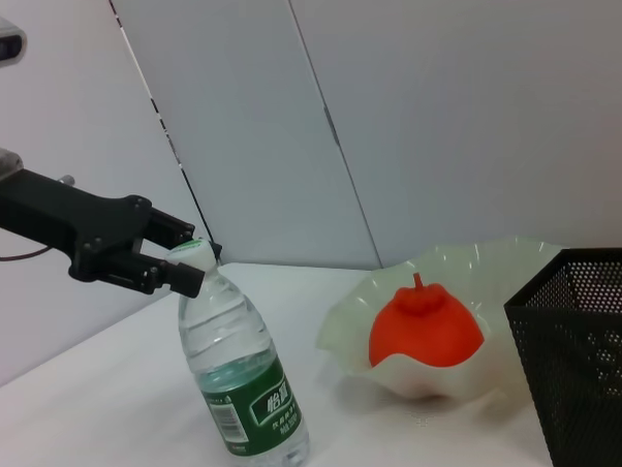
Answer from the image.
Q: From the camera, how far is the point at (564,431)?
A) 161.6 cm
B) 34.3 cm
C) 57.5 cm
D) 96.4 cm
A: B) 34.3 cm
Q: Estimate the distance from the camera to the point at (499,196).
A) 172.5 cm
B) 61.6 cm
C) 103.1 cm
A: B) 61.6 cm
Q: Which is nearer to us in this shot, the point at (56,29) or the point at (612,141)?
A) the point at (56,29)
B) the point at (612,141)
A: B) the point at (612,141)
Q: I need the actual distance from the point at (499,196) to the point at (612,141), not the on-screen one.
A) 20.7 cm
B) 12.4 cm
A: B) 12.4 cm
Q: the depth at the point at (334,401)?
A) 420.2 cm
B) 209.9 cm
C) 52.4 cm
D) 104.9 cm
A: C) 52.4 cm
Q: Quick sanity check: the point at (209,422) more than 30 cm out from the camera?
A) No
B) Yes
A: B) Yes
